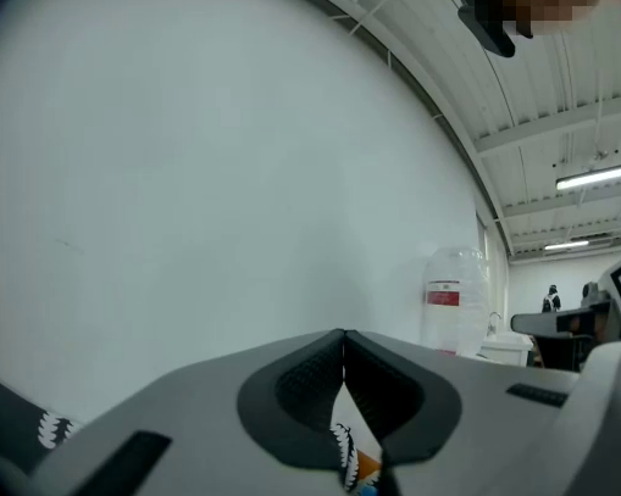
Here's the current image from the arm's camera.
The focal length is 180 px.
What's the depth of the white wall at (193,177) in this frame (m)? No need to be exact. 0.37 meters
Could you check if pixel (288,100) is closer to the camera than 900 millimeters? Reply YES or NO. YES
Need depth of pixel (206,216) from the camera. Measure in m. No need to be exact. 0.38 meters
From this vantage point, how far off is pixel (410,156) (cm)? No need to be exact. 86 centimeters
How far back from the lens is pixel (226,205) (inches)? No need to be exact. 16 inches
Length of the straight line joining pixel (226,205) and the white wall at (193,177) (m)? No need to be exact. 0.10 meters
